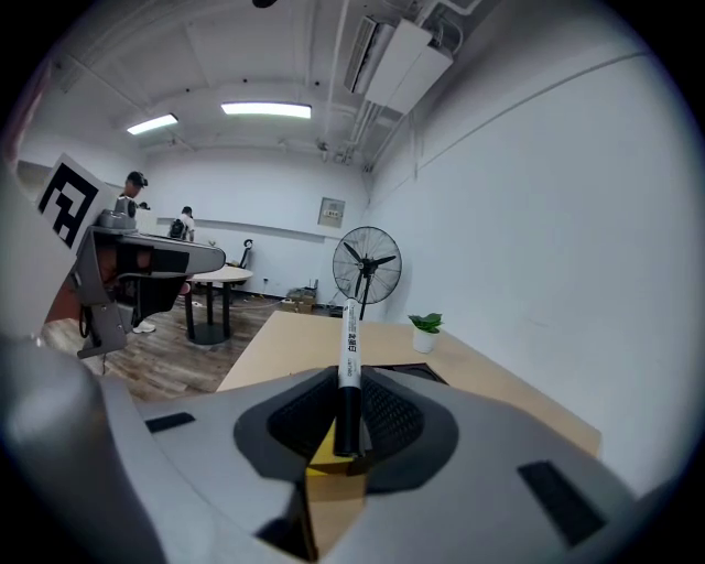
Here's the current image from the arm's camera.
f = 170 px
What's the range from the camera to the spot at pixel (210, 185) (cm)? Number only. 235.5
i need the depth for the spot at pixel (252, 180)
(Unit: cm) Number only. 252.3
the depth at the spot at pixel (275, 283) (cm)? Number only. 300.4
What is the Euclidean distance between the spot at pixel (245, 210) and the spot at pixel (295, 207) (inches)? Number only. 37.9
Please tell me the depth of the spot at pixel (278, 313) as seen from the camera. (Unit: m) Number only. 0.760
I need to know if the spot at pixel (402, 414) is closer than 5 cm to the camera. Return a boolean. false
